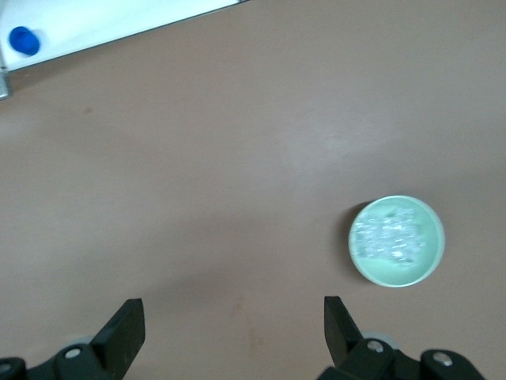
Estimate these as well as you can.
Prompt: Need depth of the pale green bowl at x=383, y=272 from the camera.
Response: 46.6 cm

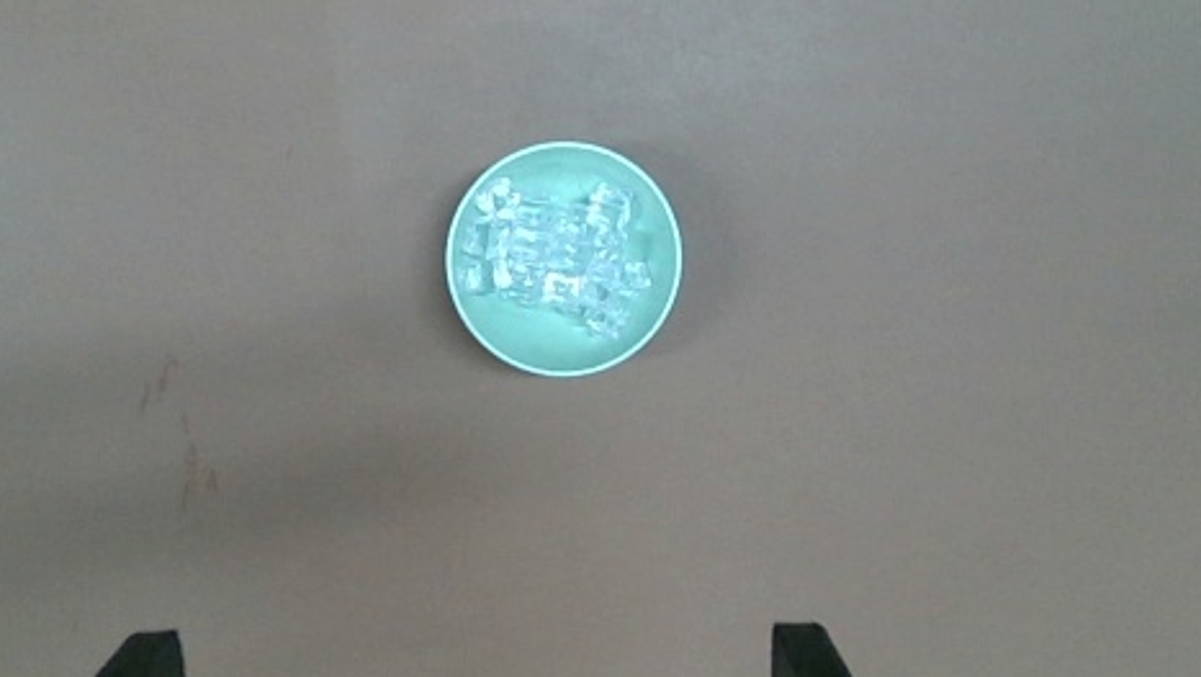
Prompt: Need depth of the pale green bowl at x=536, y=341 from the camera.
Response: 59.7 cm

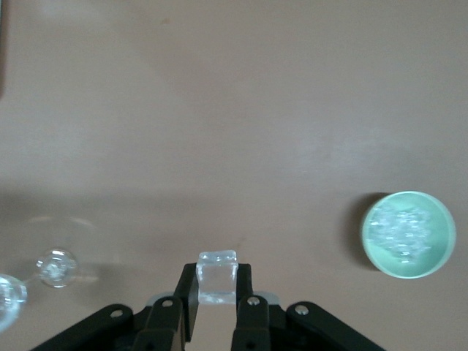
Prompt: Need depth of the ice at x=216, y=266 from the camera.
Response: 14.8 cm

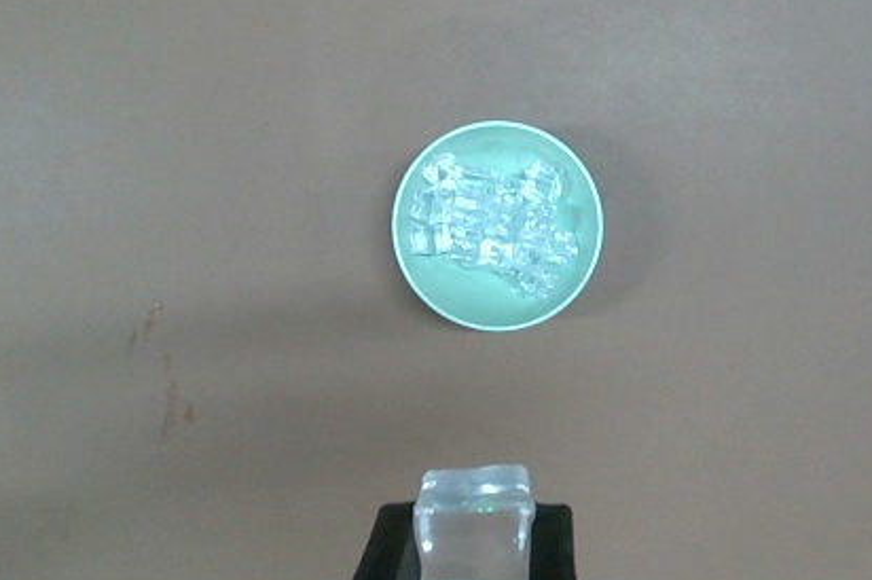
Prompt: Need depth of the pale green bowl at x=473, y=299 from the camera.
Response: 55.1 cm

